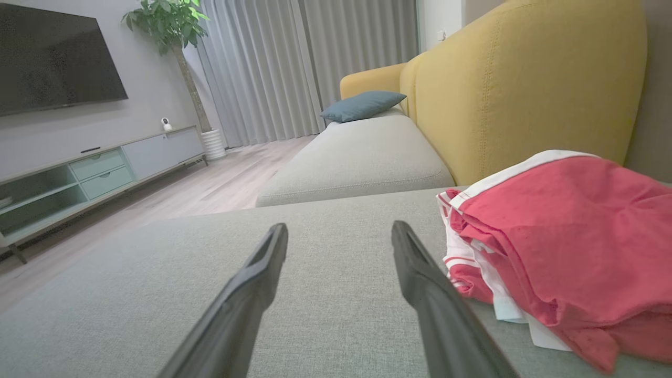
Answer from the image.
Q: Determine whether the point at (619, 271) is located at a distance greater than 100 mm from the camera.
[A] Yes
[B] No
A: A
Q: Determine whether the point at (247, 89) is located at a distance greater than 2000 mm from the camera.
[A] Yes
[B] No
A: A
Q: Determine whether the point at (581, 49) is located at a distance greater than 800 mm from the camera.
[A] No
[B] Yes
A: A
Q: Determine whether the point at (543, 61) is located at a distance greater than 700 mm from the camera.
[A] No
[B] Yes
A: A
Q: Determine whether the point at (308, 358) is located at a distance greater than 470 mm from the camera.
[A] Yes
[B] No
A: B
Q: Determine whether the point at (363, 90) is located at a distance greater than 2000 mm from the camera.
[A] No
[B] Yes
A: B
